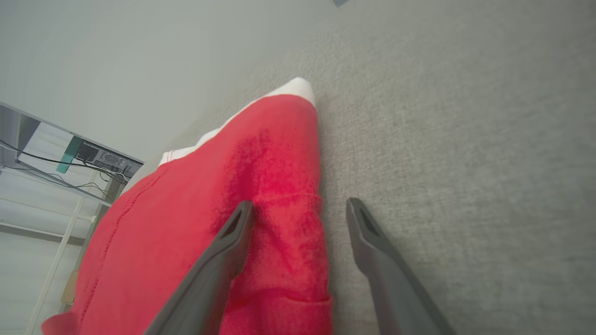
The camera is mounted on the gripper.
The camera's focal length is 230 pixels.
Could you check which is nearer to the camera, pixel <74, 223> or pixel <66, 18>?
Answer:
pixel <66, 18>
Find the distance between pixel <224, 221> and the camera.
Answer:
about 0.103 m
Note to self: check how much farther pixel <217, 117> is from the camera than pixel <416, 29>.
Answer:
about 0.155 m
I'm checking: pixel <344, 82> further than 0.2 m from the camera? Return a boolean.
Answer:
false
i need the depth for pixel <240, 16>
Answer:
about 0.466 m
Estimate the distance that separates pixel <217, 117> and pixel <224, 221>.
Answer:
about 0.210 m
